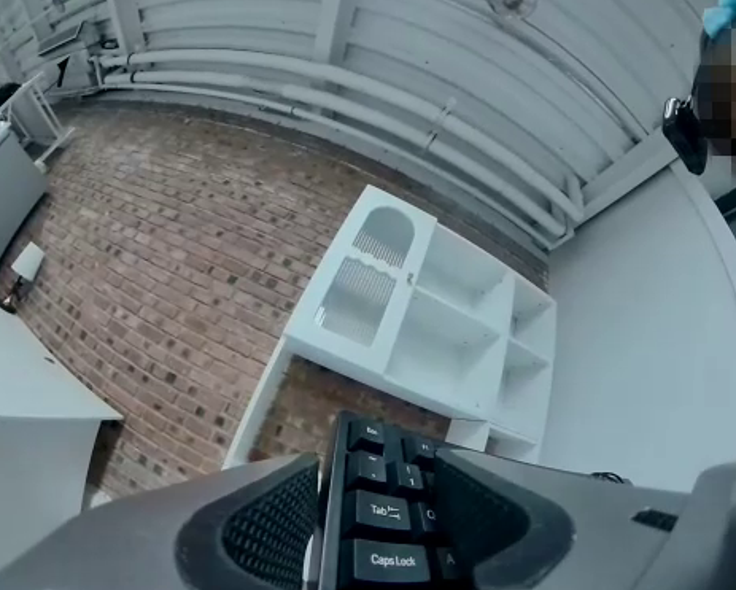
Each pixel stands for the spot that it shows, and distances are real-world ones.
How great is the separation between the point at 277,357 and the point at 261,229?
0.730 metres

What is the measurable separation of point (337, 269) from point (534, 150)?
5.145 ft

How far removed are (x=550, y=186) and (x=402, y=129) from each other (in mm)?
867

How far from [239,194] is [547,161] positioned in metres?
1.876

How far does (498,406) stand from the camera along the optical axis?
956 mm

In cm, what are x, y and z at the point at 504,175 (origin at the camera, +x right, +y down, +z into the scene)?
(81.5, -74.8, 129.4)

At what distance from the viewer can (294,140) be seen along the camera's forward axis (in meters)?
1.397

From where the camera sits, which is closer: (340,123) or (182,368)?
(182,368)

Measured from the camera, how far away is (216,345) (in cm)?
83.8

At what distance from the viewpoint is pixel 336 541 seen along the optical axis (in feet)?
0.184

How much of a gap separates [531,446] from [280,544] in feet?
3.372

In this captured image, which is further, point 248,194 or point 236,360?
point 248,194

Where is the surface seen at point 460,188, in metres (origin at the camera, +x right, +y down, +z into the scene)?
(0.599, -0.718, 1.494)

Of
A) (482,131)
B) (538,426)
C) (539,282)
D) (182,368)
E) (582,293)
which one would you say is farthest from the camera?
(539,282)

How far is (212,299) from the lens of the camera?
2.964 feet

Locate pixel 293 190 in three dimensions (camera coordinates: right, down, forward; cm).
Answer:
(-39.4, -56.5, 122.6)

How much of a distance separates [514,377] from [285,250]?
3.998 feet

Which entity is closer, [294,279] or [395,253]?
[395,253]

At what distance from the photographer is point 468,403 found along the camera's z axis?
0.793 meters

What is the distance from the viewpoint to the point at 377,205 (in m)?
0.872

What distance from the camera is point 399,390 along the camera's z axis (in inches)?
28.20

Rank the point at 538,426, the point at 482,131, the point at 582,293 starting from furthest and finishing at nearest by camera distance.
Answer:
the point at 482,131
the point at 582,293
the point at 538,426

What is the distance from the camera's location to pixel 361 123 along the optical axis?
1318 millimetres
